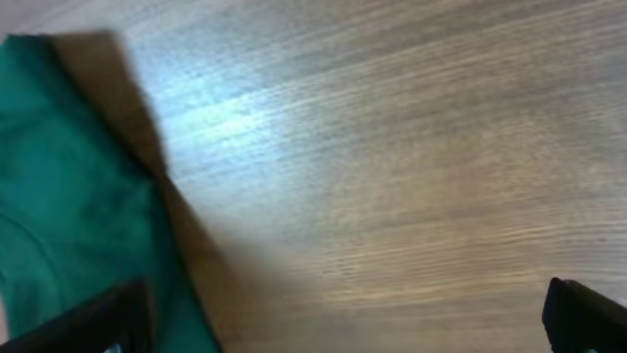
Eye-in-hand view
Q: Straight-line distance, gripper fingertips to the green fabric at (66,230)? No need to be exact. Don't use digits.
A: Twenty-eight centimetres
